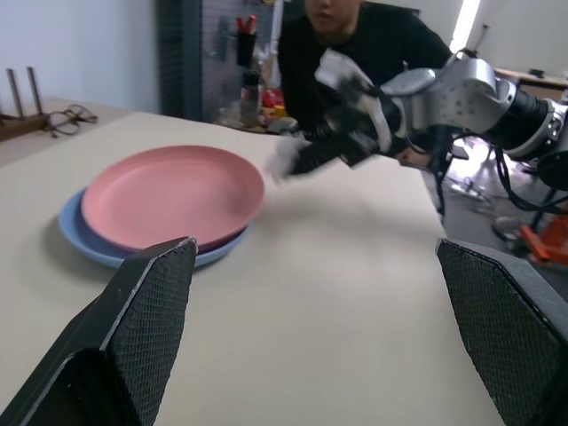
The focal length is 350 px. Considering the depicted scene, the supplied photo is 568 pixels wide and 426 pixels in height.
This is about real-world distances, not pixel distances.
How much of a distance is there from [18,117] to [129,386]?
0.719 metres

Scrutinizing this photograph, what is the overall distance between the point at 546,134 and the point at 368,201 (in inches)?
8.62

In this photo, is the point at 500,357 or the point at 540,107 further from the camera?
the point at 540,107

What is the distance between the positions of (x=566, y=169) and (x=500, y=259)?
376mm

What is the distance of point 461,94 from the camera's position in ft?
1.130

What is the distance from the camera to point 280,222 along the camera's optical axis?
41.8 centimetres

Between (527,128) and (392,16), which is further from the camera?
(392,16)

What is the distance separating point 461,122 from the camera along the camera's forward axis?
14.34 inches

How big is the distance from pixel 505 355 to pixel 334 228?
1.156ft

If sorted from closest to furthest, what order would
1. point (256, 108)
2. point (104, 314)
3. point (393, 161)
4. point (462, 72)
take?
point (104, 314) → point (462, 72) → point (393, 161) → point (256, 108)

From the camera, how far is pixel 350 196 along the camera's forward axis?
19.83 inches

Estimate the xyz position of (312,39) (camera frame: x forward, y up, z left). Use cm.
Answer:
(88.7, 44.9, -6.9)

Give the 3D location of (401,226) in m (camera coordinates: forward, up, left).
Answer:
(0.452, -0.017, -0.150)

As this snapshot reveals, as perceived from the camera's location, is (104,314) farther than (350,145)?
No

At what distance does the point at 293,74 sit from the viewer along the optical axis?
3.022ft

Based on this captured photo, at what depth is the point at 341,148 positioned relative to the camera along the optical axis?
35.5 cm

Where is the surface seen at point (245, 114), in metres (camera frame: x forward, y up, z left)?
(1.277, 0.365, 0.150)

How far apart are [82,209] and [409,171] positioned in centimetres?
55.2

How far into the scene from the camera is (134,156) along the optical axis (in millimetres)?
421

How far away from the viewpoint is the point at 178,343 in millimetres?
89

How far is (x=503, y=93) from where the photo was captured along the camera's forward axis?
34.4 cm

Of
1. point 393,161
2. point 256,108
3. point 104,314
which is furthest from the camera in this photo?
point 256,108

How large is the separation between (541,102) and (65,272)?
49.5 cm
